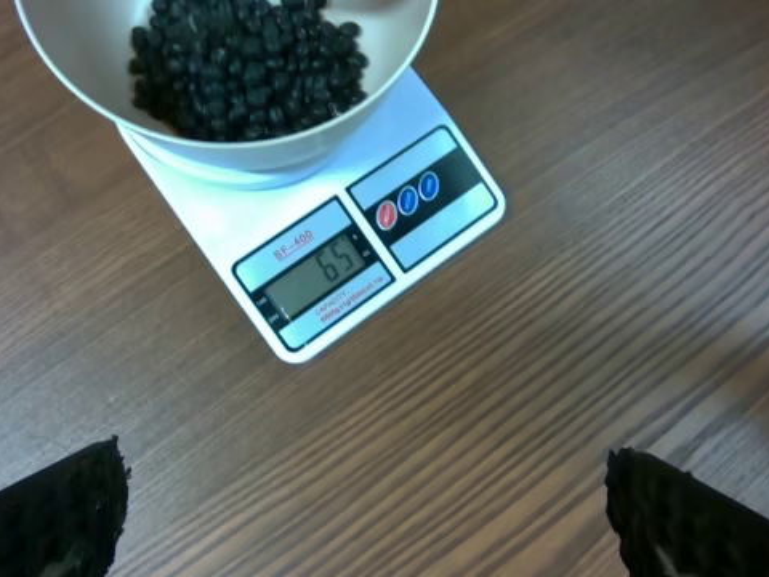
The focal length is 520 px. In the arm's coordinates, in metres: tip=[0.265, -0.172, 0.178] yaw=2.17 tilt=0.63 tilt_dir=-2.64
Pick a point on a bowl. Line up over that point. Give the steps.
Bowl: pixel (77, 29)
Going straight down, the gripper lands at: (353, 412)
Gap right in the image ≈ -0.123 m
Gap up in the image ≈ 0.164 m
Image right, in the arm's axes = (cos(yaw), sin(yaw)) = (cos(2.17), sin(2.17)) = (-0.564, 0.826)
Image up, in the arm's axes = (-sin(yaw), cos(yaw)) = (-0.826, -0.564)
Move = gap right × image right + gap up × image up = -0.123 × (-0.564, 0.826) + 0.164 × (-0.826, -0.564) = (-0.066, -0.194) m
Goal = tip + move = (0.265, -0.172) + (-0.066, -0.194) = (0.199, -0.366) m
Length of the move = √((-0.066)² + (-0.194)²) = 0.205 m
Lined up already (within 0.02 m)? 0.205 ≥ 0.02, so no
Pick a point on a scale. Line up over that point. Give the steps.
Scale: pixel (322, 234)
Going straight down, the gripper lands at: (353, 412)
Gap right in the image ≈ -0.019 m
Gap up in the image ≈ 0.091 m
Image right, in the arm's axes = (cos(yaw), sin(yaw)) = (cos(2.17), sin(2.17)) = (-0.564, 0.826)
Image up, in the arm's axes = (-sin(yaw), cos(yaw)) = (-0.826, -0.564)
Move = gap right × image right + gap up × image up = -0.019 × (-0.564, 0.826) + 0.091 × (-0.826, -0.564) = (-0.064, -0.067) m
Goal = tip + move = (0.265, -0.172) + (-0.064, -0.067) = (0.201, -0.239) m
Length of the move = √((-0.064)² + (-0.067)²) = 0.093 m
Lined up already (within 0.02 m)? 0.093 ≥ 0.02, so no
